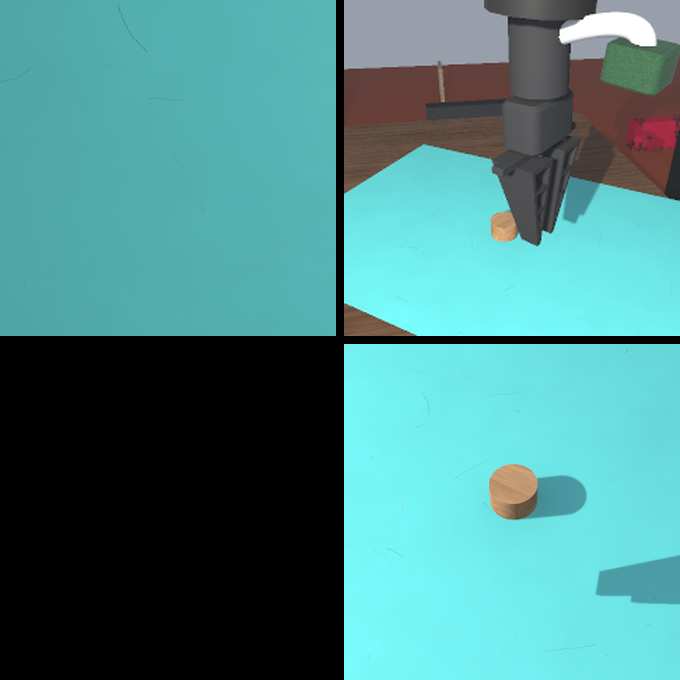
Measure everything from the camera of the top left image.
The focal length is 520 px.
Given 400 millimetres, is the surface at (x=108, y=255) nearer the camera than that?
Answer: Yes.
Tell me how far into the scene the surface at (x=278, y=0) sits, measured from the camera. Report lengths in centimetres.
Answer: 25.7 centimetres.
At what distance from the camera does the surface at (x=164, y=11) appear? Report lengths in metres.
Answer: 0.270 metres.
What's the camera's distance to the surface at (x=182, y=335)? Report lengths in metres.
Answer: 0.276 metres.
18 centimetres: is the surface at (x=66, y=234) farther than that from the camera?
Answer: Yes.
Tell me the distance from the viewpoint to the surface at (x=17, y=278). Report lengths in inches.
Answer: 11.6 inches.
